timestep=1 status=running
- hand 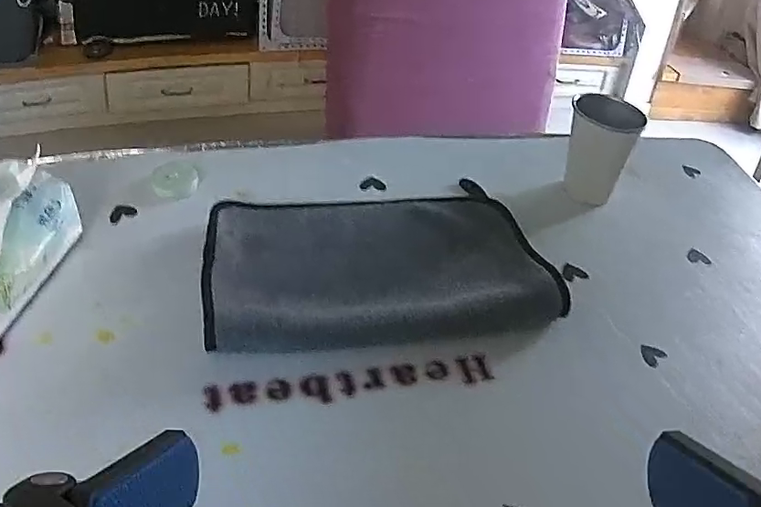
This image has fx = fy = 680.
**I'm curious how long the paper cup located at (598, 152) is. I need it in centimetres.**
12.1

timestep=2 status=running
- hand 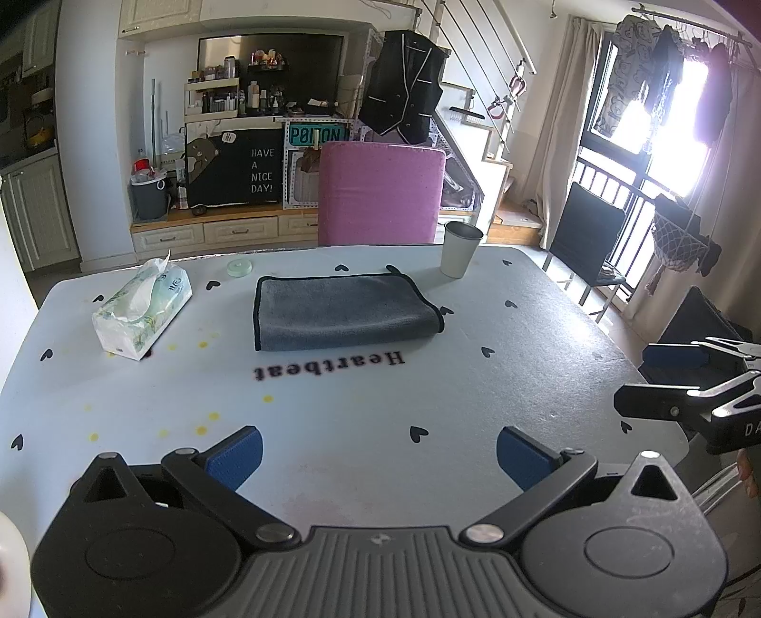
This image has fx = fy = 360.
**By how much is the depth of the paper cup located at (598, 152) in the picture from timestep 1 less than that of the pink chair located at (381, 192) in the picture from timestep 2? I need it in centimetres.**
123.8

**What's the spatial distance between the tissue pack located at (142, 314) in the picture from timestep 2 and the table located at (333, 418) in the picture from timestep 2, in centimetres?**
32.3

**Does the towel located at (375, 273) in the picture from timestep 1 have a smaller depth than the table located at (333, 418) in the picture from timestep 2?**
no

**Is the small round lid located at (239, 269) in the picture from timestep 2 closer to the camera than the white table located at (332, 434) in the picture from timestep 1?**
no

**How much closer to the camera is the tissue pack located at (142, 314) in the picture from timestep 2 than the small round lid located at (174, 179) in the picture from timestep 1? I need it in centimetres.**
22.2

